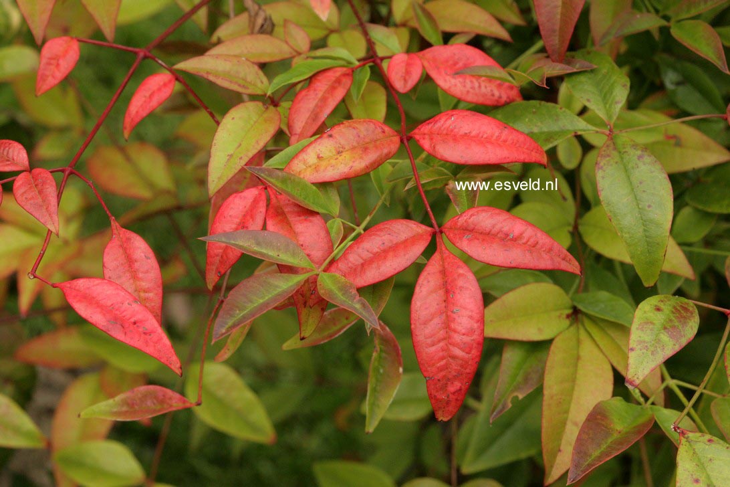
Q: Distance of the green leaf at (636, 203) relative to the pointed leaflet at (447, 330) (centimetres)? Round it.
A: Around 8 cm
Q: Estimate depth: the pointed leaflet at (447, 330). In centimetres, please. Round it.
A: Around 31 cm
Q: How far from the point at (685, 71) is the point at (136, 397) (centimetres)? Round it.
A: Around 28 cm
